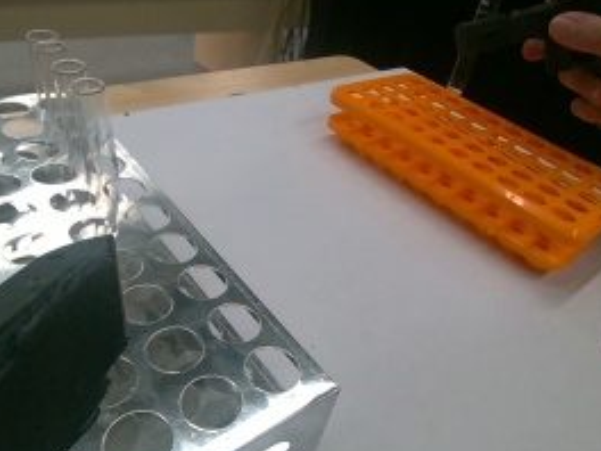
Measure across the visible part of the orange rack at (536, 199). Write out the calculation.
Actual size ≈ 23.8 cm
Edges: (333, 95), (599, 234)
Size in the image = √((599 - 333)² + (234 - 95)²) = 300 px
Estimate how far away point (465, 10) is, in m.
1.236
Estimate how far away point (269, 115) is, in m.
0.486
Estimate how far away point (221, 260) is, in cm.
20.5
